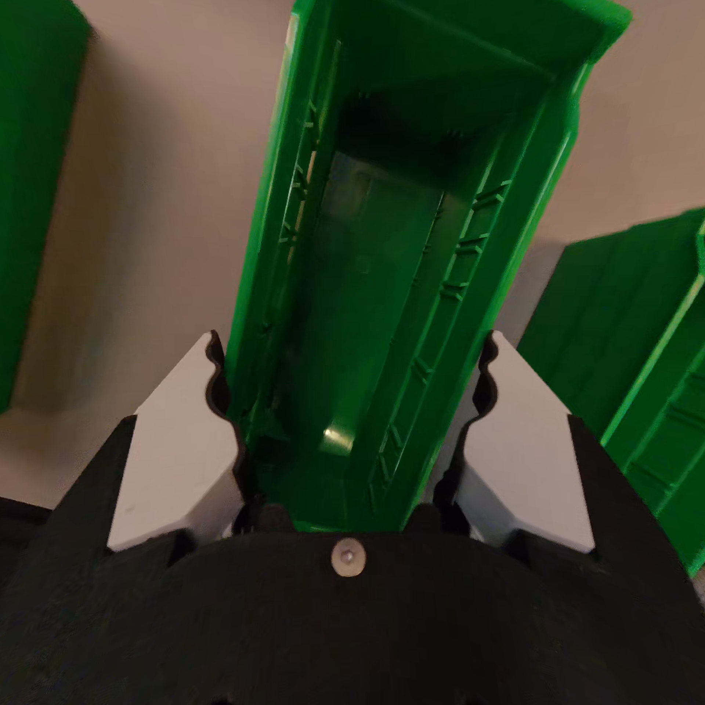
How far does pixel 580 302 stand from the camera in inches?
7.27

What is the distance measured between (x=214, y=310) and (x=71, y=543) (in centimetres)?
18.2

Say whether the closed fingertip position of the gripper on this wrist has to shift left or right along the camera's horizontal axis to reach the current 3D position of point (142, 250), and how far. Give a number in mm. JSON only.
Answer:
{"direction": "left", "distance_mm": 144}

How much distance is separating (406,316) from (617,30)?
0.145m

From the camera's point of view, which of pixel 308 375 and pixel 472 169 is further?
pixel 308 375

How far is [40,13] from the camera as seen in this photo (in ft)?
0.459

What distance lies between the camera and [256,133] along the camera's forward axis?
0.614 ft

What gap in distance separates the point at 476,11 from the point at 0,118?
0.215 meters

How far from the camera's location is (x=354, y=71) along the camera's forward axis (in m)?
0.145

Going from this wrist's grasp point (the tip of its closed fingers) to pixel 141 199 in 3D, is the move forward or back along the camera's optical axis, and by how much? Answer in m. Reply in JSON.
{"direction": "forward", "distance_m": 0.041}

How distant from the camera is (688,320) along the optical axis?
199 mm

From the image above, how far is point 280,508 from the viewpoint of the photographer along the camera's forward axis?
0.062 meters

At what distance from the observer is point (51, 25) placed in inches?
5.76

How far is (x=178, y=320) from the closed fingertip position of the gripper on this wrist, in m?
0.143

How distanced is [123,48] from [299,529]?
302mm

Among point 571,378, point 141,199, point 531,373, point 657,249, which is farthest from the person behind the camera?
point 141,199

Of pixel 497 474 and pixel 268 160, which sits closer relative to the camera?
pixel 497 474

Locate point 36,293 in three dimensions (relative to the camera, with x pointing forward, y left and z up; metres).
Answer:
(0.205, 0.219, 0.041)

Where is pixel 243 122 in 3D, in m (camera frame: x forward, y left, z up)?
(0.185, 0.068, 0.144)

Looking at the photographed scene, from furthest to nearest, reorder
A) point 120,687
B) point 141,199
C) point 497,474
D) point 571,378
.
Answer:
point 141,199
point 571,378
point 497,474
point 120,687

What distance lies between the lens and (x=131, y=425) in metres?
0.078

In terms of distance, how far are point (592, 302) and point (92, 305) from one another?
1.073 ft

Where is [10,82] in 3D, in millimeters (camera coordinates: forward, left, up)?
(139, 161, 127)

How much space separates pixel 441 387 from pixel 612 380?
8.5 centimetres

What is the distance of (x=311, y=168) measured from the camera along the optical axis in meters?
0.147

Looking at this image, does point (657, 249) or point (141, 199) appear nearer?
point (657, 249)

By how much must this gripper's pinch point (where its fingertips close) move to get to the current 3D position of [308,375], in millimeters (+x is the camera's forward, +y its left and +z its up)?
(73, 34, -33)
